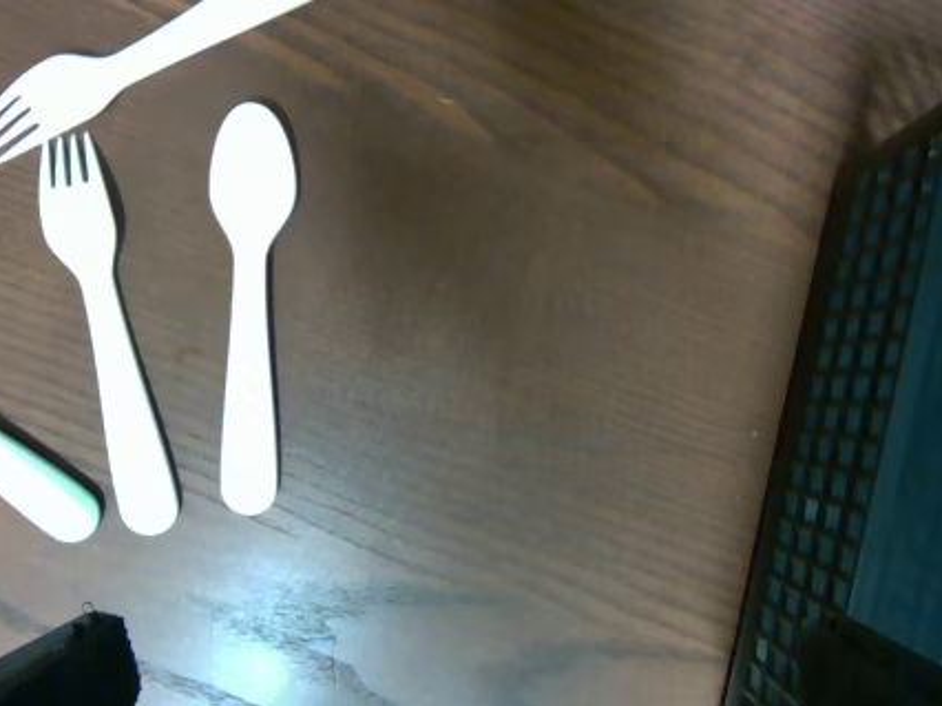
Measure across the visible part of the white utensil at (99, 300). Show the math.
Real size ≈ 16.1 cm
Opposite edges: (55, 139), (162, 530)
Size in pixels = √((162 - 55)² + (530 - 139)²) = 405 px
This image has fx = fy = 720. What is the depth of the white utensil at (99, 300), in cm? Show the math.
Distance = focal length · real size / size in pixels = 720 · 16.1 / 405 = 28.6 cm
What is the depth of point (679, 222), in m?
0.31
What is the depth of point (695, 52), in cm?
30.7
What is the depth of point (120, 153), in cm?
28.6
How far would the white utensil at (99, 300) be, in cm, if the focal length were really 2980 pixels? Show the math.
Distance = focal length · real size / size in pixels = 2980 · 16.1 / 405 = 118.5 cm
